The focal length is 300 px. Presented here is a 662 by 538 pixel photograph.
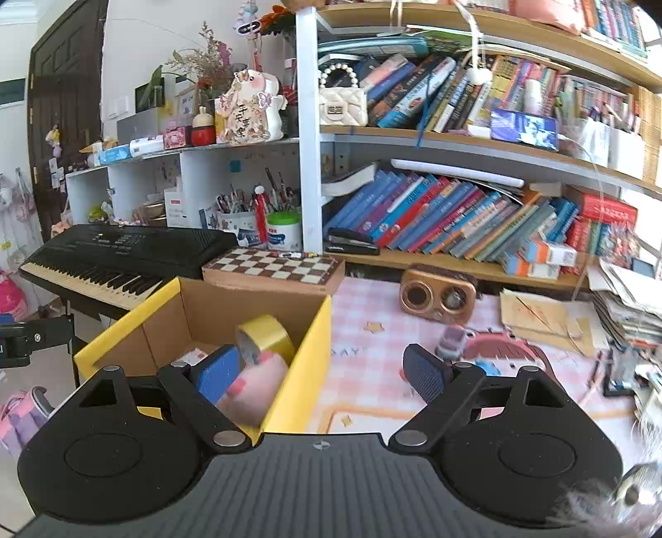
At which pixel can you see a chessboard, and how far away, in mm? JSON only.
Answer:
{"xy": [272, 265], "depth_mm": 644}

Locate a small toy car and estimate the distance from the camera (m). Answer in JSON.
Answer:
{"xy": [453, 341], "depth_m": 0.413}

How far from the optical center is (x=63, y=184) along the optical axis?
54.06 inches

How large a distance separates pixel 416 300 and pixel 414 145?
37.4 cm

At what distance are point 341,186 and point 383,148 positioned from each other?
9.21 inches

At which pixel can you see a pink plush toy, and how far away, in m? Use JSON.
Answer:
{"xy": [252, 392], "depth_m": 0.269}

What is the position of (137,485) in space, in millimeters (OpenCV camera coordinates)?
(-32, 37, 37)

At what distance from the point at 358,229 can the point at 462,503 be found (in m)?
0.72

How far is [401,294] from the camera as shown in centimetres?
53.3

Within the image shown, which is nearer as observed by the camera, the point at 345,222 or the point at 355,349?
the point at 355,349

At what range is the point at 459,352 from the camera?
413 millimetres

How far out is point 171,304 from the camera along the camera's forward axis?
16.33 inches

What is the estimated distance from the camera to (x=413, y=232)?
699 millimetres

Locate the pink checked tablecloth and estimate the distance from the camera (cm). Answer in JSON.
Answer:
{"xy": [372, 306], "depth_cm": 57.5}

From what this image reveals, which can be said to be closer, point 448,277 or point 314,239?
point 448,277

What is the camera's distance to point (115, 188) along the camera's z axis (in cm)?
92.9

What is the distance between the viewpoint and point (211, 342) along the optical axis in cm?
46.3

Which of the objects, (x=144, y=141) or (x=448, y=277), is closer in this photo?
(x=448, y=277)

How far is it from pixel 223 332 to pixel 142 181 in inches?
37.20

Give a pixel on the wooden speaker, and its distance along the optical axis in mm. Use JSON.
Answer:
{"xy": [438, 296], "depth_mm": 499}

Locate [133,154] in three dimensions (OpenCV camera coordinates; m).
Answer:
(-0.616, -0.399, 0.836)

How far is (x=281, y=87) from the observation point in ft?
2.00
